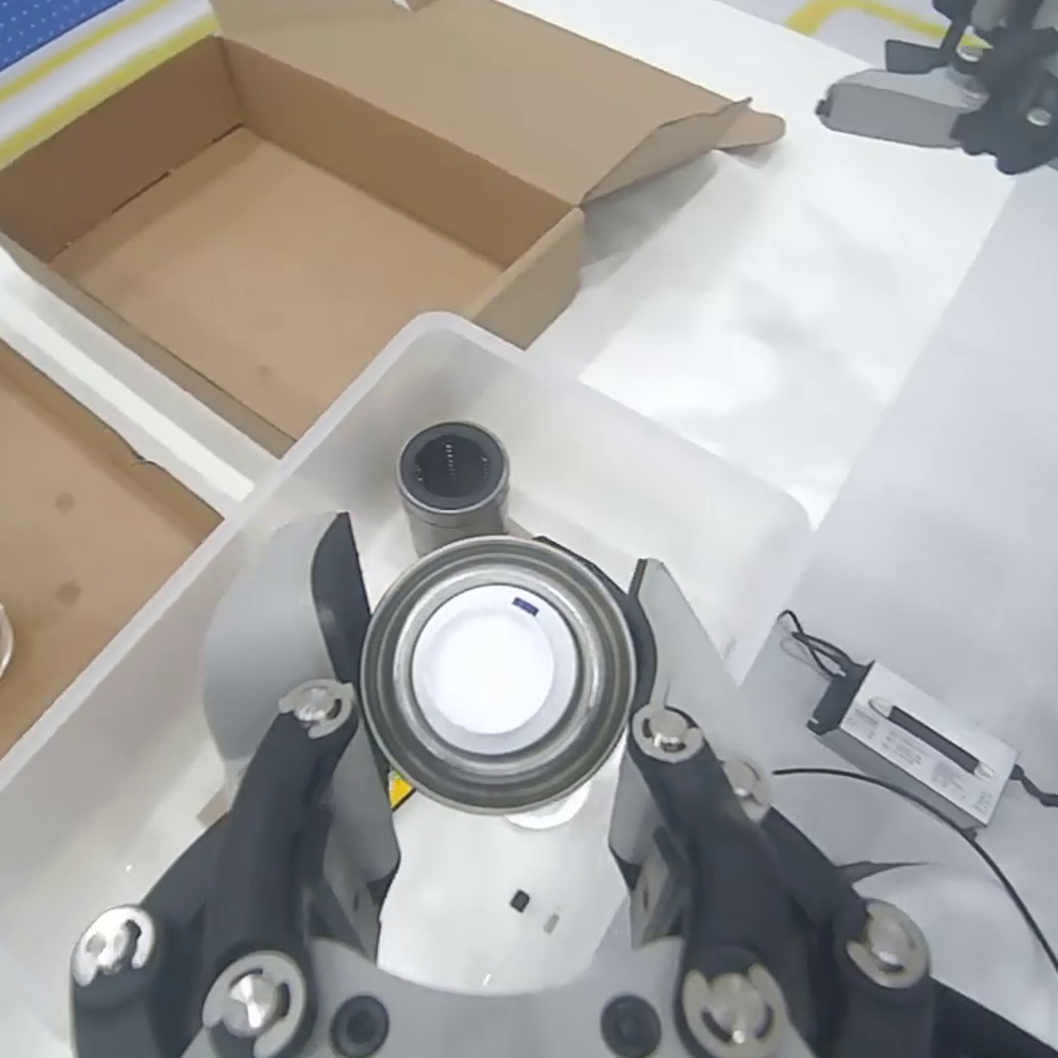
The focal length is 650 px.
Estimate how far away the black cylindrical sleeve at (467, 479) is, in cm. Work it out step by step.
Real span ~ 4.9 cm
Opposite edges: (400, 497), (509, 469)
Apparent span = sqrt((509 - 400)**2 + (497 - 469)**2) = 113 px
Depth = focal length * real span / apparent span = 650 * 4.9 / 113 = 28.2 cm
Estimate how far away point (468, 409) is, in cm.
34.0
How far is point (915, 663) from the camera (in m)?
1.057
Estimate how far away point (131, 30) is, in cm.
194.6
